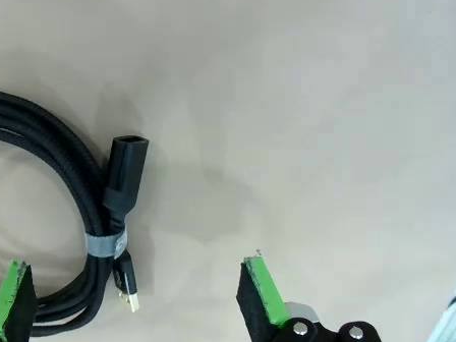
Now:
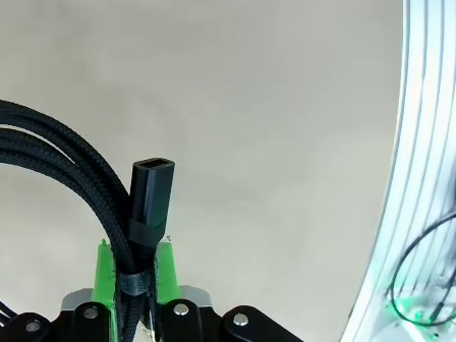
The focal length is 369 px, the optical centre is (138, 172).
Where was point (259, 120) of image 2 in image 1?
[344, 209]
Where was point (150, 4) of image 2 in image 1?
[214, 18]
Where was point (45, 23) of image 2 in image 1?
[38, 32]
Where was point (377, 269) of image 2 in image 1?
hidden
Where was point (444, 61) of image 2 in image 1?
out of view
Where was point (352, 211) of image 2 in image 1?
[418, 312]
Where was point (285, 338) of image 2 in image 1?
on the gripper
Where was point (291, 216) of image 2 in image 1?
hidden
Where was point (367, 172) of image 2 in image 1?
[446, 270]
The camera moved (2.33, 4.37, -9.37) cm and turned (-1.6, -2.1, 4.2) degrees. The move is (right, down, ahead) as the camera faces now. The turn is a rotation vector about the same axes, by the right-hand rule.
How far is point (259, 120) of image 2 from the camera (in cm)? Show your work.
In image 1: (344, 209)
Lens distortion: too large to triangulate
Depth ≈ 25.5 cm
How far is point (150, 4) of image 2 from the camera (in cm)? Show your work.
In image 1: (214, 18)
Lens distortion: too large to triangulate
Depth ≈ 23.0 cm
